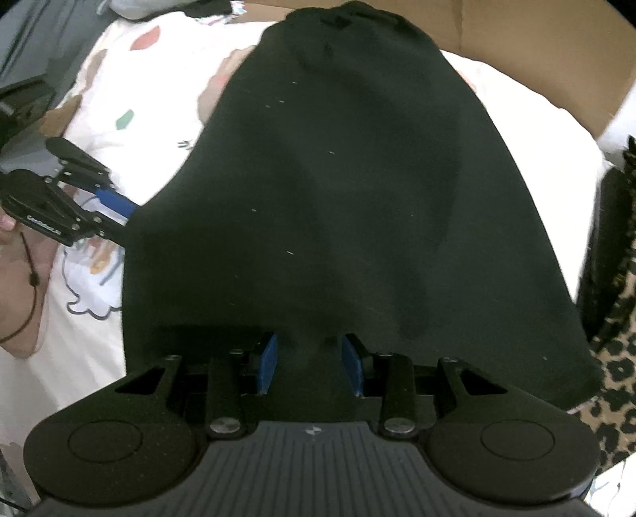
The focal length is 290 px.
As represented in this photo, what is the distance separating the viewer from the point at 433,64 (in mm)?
245

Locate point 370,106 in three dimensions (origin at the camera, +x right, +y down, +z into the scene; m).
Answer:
(0.053, -0.152, 0.247)

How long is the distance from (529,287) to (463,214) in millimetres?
76

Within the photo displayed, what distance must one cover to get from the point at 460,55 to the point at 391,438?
48.6cm

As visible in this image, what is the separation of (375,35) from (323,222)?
268mm

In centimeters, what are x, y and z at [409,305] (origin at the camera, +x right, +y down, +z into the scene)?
(6.3, 2.5, 18.6)

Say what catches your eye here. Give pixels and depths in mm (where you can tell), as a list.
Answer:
- sheet (167, 80): 371 mm
- garment (358, 199): 218 mm
- brown cardboard wall (537, 48)

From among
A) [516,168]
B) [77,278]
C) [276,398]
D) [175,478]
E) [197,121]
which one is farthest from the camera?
[197,121]

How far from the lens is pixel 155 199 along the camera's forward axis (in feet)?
0.764

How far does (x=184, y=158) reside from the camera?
28.5 centimetres

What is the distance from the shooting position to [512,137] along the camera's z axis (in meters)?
0.237

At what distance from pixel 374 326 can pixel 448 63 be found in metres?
0.290

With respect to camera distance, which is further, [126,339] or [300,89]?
[300,89]

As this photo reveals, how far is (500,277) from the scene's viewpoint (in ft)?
0.596

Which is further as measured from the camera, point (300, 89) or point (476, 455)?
point (300, 89)

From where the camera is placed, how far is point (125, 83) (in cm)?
38.7

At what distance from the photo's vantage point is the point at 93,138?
350 millimetres

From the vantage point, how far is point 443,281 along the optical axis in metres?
0.188
